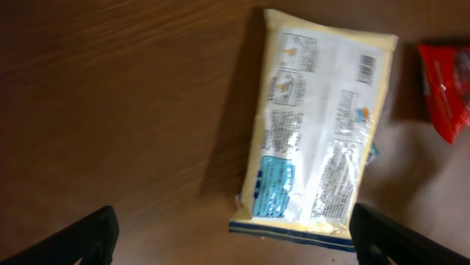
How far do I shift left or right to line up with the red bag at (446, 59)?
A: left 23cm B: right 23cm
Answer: B: right 23cm
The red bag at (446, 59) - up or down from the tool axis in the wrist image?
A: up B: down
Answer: A: up
